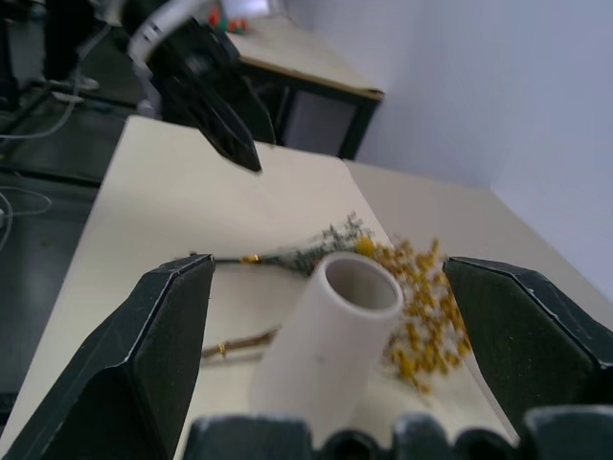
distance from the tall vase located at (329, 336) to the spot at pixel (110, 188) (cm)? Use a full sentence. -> The vector from the tall vase located at (329, 336) to the spot at pixel (110, 188) has a length of 37.4 centimeters.
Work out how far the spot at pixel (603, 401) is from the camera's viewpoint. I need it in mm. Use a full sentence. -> The z-distance from the camera to the spot at pixel (603, 401) is 59 millimeters.
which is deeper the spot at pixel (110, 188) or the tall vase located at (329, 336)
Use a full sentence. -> Of the spot at pixel (110, 188) and the tall vase located at (329, 336), the one with the larger depth is the spot at pixel (110, 188).
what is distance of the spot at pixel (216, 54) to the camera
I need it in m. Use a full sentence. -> Looking through the camera, the spot at pixel (216, 54) is about 0.274 meters away.
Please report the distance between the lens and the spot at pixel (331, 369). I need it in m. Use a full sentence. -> The distance from the camera to the spot at pixel (331, 369) is 0.238 meters.
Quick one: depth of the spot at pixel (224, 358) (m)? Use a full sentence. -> The camera is separated from the spot at pixel (224, 358) by 0.322 meters.
